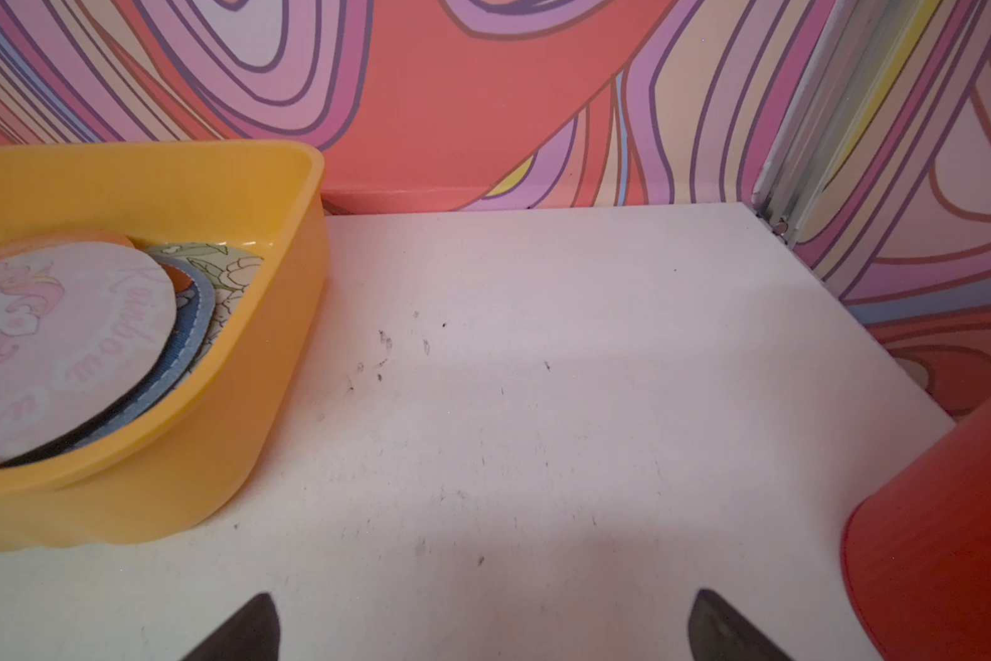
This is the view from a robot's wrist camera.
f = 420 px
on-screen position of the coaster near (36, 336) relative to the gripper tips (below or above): Above.
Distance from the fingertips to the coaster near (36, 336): 27.6 cm.
